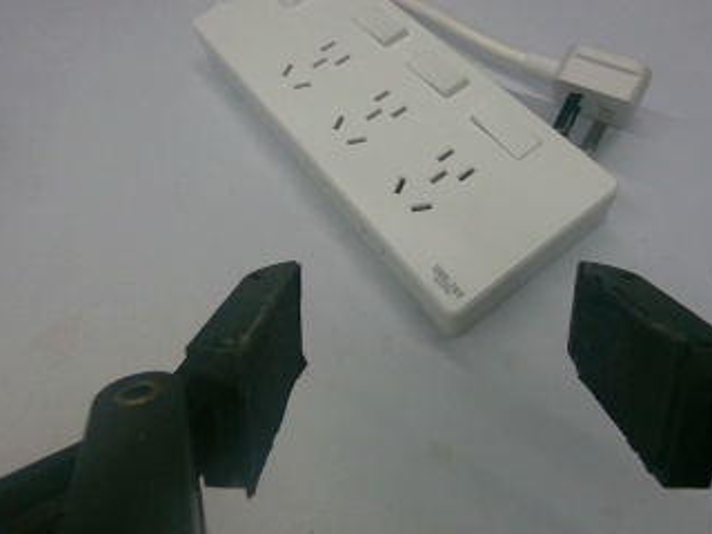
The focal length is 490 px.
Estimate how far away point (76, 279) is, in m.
0.220
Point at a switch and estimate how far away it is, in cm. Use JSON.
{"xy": [448, 81], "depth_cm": 21.2}
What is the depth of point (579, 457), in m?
0.167
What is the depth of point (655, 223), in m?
0.201
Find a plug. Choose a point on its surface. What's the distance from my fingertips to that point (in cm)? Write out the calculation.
Where the fingertips would meet: pixel (431, 294), depth ≈ 11.2 cm
Plug: pixel (601, 83), depth ≈ 19.5 cm
Forward = object depth - fingertip depth = 19.5 - 11.2 = 8.3 cm
Right of the fingertips ≈ 7.6 cm
Down from the fingertips ≈ -8.1 cm
Straight-line distance = √(forward² + right² + down²) = √(8.3² + 7.6² + (-8.1)²) = 13.9 cm
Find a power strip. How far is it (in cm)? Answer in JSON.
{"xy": [468, 192], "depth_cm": 18.8}
